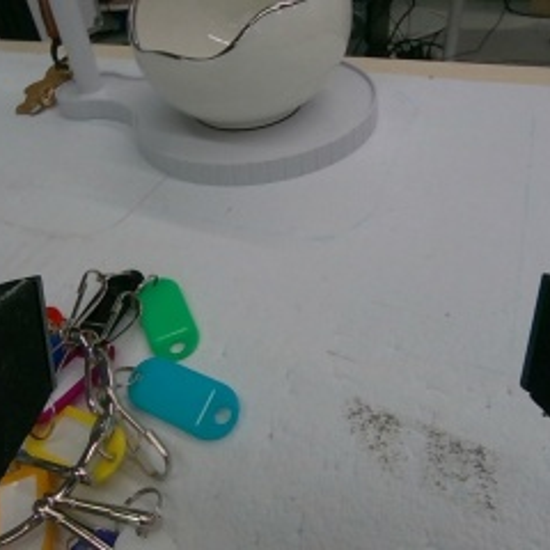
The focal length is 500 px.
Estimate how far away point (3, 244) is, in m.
0.284
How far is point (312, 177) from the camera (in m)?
0.292
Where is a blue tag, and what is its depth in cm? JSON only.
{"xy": [182, 395], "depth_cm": 18.7}
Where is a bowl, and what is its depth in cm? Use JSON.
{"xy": [239, 58], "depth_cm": 25.7}
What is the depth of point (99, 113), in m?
0.385
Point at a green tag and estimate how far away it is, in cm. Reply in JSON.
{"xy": [170, 331], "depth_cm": 21.2}
